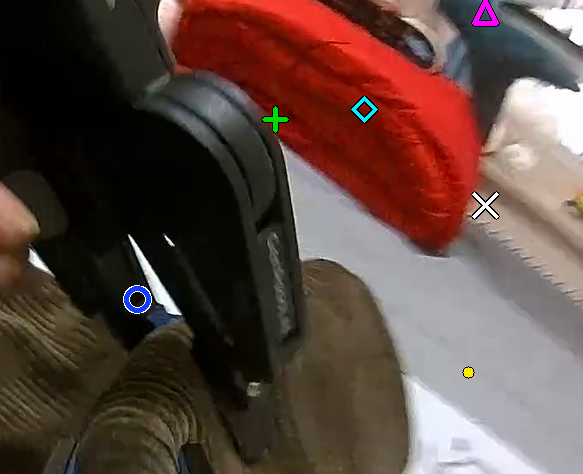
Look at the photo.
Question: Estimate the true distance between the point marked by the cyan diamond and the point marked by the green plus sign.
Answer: It comes to 16.8 cm.

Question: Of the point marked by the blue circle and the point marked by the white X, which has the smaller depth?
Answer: The nearer one is the point marked by the blue circle.

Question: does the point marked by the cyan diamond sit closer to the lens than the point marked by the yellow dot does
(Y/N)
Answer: N

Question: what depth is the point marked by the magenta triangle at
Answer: Depth: 116.6 cm.

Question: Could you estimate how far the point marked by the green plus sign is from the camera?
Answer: Around 108.6 cm.

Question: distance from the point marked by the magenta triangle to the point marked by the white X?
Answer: Around 50.9 cm, point to point.

